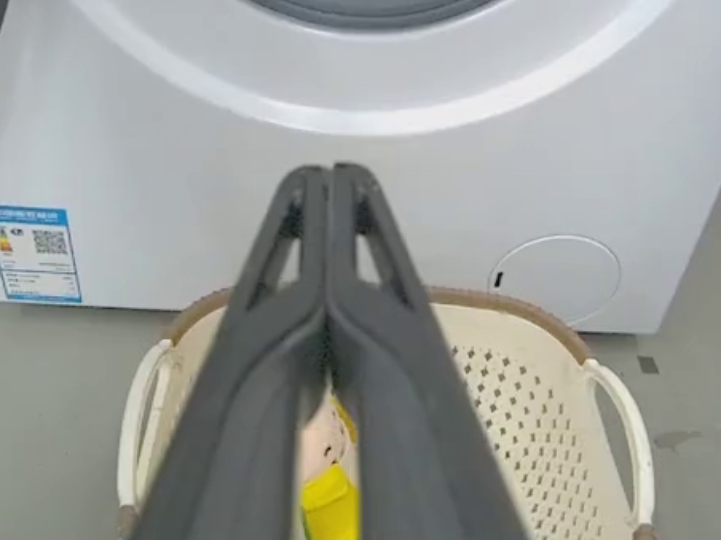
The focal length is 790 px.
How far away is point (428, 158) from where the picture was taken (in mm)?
594

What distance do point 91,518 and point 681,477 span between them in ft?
1.522

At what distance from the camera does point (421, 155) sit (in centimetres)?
59.2

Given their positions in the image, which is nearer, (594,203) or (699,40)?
(699,40)

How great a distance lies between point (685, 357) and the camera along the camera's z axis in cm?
76.6

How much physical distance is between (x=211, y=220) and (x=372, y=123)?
6.27 inches

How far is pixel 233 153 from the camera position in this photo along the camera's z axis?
1.943 feet

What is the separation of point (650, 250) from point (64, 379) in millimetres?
510

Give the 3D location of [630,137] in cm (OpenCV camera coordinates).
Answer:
(20.2, -9.9, 58.2)

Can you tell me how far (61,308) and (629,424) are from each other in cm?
51.5

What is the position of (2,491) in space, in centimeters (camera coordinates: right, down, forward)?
(-27.1, 16.5, 61.0)

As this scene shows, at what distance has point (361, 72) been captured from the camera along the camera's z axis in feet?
1.843

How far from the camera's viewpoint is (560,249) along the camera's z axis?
661mm

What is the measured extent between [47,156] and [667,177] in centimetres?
48.4

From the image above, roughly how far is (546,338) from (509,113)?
0.538 ft

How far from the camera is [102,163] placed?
0.598 m

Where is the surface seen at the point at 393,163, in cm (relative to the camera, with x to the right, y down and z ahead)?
(2.3, -8.2, 59.6)

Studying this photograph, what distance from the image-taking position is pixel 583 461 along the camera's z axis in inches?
21.37

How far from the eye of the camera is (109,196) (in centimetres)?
62.1

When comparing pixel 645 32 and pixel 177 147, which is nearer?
pixel 645 32
